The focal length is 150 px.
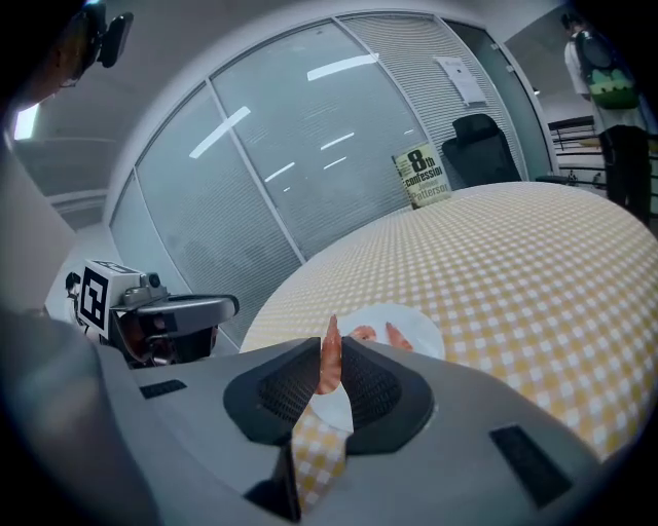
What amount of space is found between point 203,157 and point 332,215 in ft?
3.34

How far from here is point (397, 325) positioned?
16.5 cm

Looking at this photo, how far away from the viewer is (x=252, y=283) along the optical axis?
1.07 meters

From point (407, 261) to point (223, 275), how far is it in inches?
48.98

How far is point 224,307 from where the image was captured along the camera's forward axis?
14.1 centimetres

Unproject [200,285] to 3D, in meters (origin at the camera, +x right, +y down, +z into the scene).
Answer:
(-1.096, 0.203, 1.092)

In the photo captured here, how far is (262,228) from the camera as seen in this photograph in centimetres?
95.1

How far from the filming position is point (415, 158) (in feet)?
1.70

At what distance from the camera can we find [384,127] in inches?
29.33

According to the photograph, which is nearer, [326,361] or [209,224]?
[326,361]

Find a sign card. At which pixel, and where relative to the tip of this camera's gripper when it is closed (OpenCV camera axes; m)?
(422, 175), offset (0.387, -0.410, 0.432)

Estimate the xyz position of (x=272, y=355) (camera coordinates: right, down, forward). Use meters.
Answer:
(-0.029, 0.048, 0.069)

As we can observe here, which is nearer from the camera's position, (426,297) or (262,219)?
(426,297)

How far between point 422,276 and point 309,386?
22.6 centimetres

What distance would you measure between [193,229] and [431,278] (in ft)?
4.67

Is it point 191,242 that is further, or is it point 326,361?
point 191,242

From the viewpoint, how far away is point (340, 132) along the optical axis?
0.76 meters

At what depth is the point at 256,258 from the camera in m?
1.01
